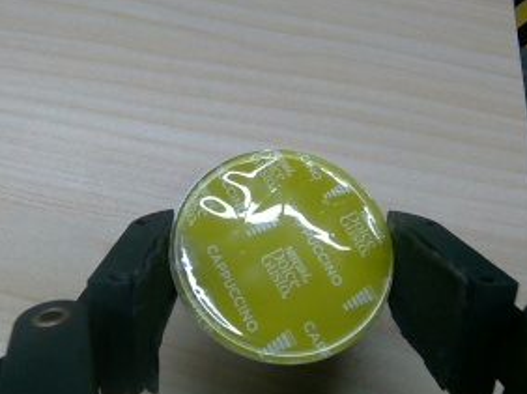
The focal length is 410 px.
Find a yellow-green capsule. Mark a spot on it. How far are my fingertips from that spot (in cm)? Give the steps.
Where the fingertips would meet: pixel (276, 236), depth ≈ 11.2 cm
Yellow-green capsule: pixel (279, 241), depth ≈ 8.0 cm
Ahead = object depth - fingertip depth = 8.0 - 11.2 = -3.2 cm
Right of the fingertips ≈ -0.2 cm
Down from the fingertips ≈ -0.1 cm
Total distance = √(ahead² + right² + down²) = √((-3.2)² + (-0.2)² + (-0.1)²) = 3.2 cm
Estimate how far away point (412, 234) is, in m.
0.08
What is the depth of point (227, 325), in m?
0.07
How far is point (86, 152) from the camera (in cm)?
14.8
